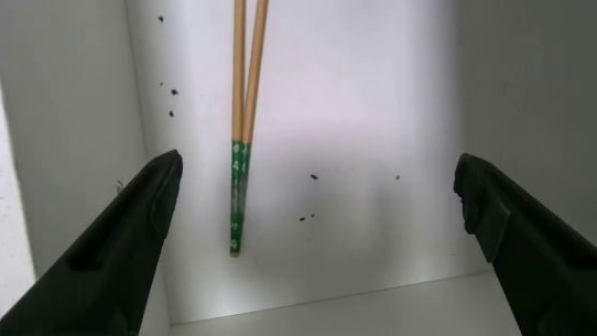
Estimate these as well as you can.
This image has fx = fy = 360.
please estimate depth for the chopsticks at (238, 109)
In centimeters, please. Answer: roughly 22.8 centimetres
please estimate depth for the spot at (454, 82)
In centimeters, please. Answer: roughly 24.5 centimetres
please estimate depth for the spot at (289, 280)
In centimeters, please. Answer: roughly 24.2 centimetres
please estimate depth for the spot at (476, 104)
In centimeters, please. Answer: roughly 24.8 centimetres
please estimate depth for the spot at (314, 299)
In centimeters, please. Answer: roughly 24.5 centimetres
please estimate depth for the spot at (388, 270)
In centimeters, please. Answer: roughly 24.7 centimetres
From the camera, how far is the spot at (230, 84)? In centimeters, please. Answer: roughly 22.9 centimetres
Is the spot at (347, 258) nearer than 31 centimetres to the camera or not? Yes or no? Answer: yes
